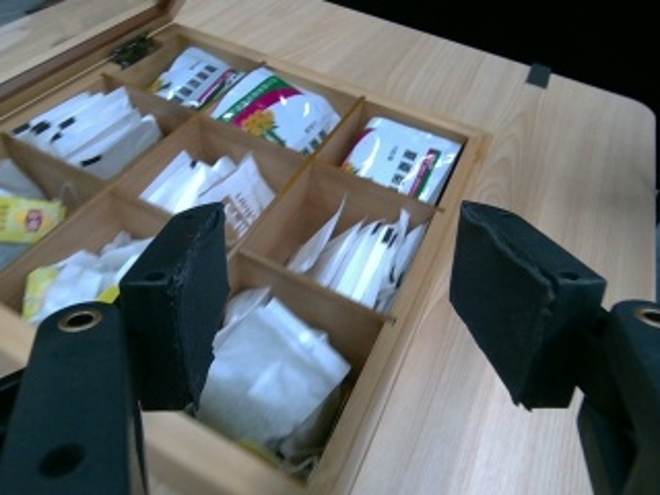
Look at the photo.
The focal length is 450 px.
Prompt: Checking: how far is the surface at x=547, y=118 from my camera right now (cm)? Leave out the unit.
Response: 42.5

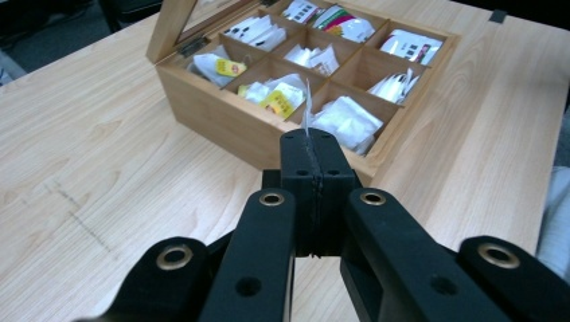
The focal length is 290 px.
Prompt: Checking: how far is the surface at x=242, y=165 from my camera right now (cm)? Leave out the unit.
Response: 29.6

